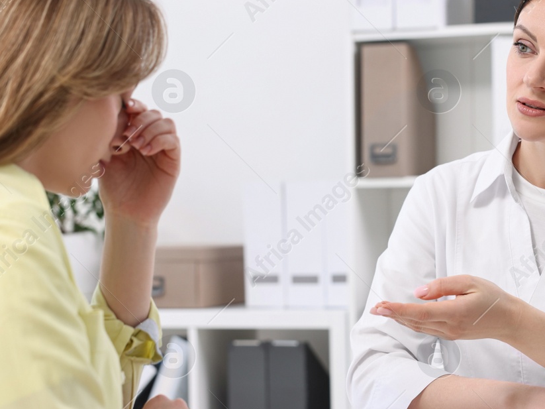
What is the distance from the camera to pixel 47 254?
0.76 m

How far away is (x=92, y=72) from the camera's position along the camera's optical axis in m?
0.87

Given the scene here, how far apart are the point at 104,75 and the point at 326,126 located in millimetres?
2167

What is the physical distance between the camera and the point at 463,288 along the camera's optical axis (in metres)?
1.02

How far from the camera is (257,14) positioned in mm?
3088

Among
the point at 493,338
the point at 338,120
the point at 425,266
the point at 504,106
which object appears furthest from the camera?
the point at 338,120

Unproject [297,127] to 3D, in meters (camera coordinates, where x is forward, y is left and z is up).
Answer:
(3.04, -0.09, 0.26)

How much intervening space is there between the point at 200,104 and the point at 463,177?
1745mm

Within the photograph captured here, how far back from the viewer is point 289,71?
120 inches

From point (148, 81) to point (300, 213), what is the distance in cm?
90

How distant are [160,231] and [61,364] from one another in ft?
8.00

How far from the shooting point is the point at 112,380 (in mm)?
860

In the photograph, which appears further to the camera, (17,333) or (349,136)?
(349,136)

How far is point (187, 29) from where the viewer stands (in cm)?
317

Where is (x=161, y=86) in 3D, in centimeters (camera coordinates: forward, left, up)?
(323, 40, 42)

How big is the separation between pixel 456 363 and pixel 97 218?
6.06 ft

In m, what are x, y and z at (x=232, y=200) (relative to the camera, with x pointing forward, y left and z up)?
(3.11, 0.14, 0.01)

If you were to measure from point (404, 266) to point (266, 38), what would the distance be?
70.6 inches

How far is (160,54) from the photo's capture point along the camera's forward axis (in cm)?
96

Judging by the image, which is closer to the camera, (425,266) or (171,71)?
(425,266)

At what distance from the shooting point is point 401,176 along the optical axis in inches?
100

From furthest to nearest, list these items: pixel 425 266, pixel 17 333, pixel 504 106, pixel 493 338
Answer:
pixel 504 106 → pixel 425 266 → pixel 493 338 → pixel 17 333

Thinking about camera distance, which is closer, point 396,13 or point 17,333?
point 17,333
